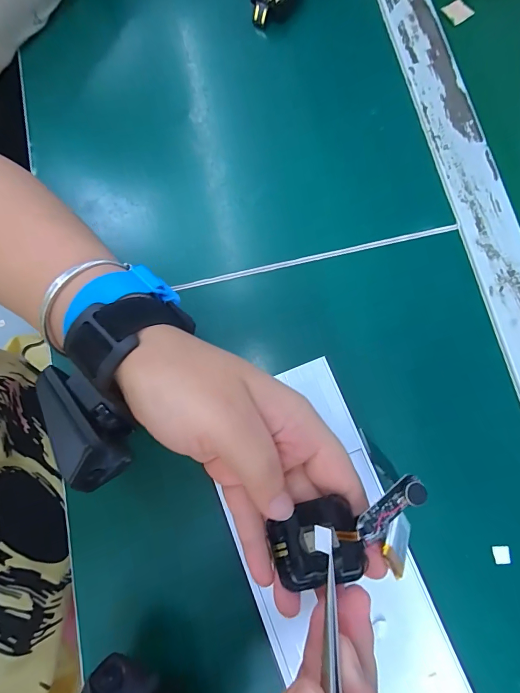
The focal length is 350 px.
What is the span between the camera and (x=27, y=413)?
11.06 inches

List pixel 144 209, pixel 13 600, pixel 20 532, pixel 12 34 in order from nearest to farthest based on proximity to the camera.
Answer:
pixel 13 600 → pixel 20 532 → pixel 12 34 → pixel 144 209

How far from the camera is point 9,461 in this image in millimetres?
252

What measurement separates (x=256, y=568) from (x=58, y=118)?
48.2 centimetres

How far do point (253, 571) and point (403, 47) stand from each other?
0.383 metres

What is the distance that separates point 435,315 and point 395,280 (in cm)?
3.8

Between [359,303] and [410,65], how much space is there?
0.197m

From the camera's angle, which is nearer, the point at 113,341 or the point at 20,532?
the point at 113,341

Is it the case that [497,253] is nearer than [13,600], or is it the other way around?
[13,600]

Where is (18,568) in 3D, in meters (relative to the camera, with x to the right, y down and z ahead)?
(-0.153, 0.141, 0.220)

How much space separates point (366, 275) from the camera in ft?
0.830

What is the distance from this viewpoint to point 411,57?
0.279 m

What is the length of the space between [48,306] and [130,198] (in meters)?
0.453

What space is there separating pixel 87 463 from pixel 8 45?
1.126ft

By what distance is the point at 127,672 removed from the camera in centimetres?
16.7

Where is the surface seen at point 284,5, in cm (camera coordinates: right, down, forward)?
(2.0, -27.3, 28.1)

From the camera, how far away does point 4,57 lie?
28.5 centimetres

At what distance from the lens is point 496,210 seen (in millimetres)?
248

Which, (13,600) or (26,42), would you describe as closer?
(13,600)

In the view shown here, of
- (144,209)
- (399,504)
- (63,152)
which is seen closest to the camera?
(399,504)

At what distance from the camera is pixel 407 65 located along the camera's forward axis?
0.279 metres

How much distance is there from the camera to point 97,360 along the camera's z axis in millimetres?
155

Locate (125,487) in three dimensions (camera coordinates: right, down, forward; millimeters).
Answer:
(-90, 95, 233)
